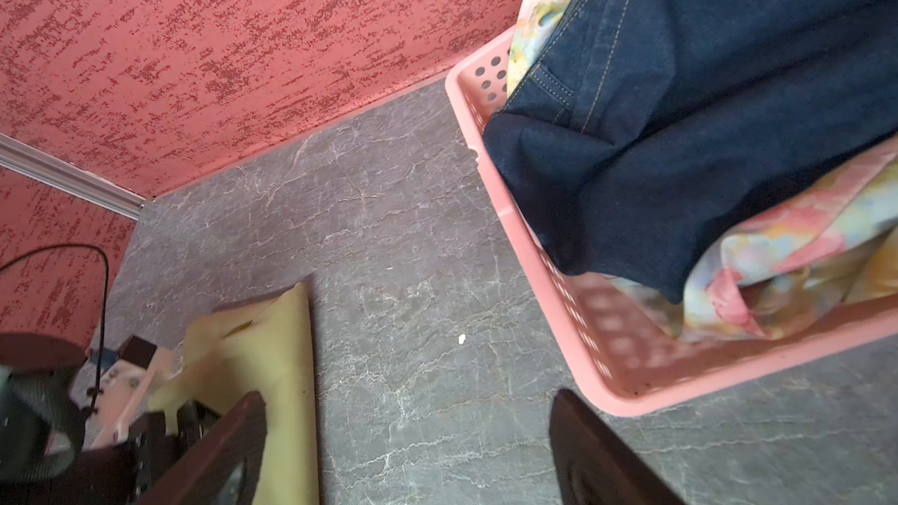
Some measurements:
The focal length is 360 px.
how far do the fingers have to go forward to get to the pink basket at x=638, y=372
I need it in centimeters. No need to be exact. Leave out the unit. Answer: 10
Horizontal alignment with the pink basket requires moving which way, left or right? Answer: right
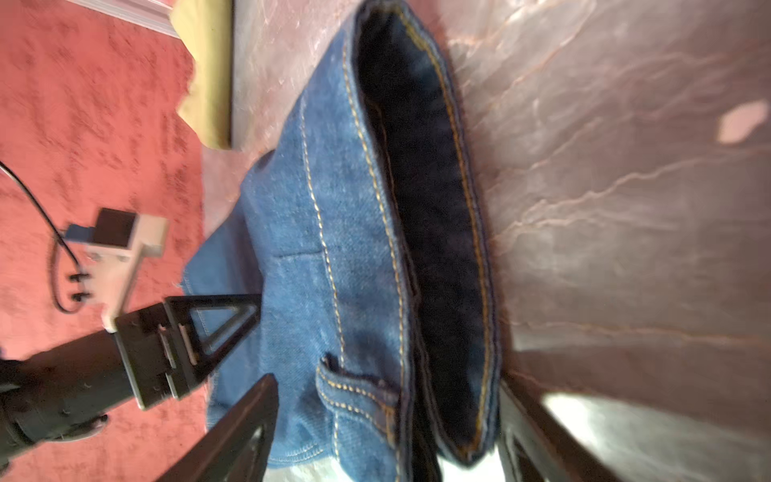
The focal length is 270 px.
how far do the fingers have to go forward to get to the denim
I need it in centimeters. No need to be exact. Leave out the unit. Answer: 3
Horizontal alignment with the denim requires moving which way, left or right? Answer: left
